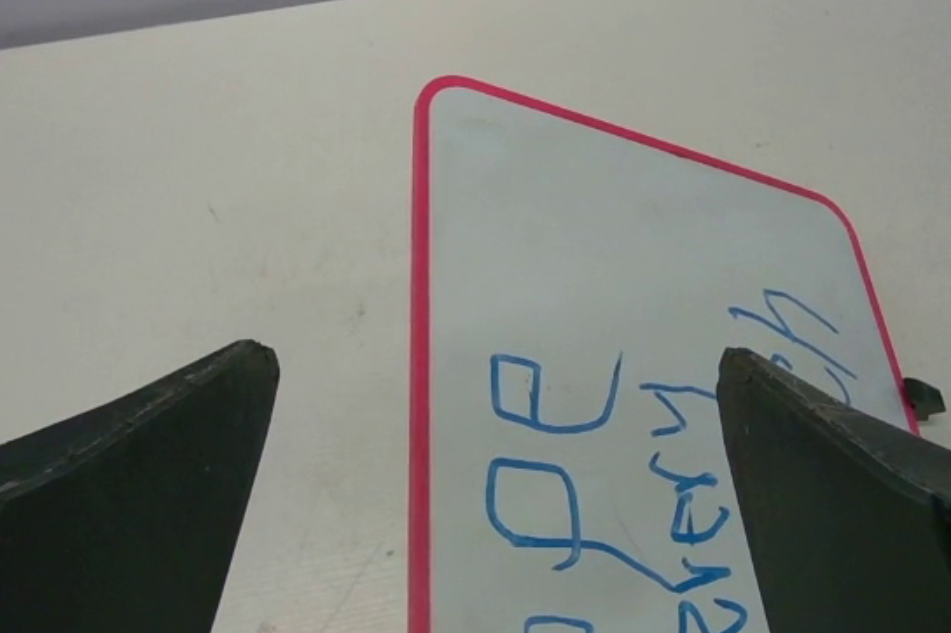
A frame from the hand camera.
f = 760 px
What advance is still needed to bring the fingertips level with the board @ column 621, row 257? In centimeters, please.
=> 14.5 cm forward.
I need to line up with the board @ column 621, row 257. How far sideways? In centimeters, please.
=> About 5.1 cm right, I think.
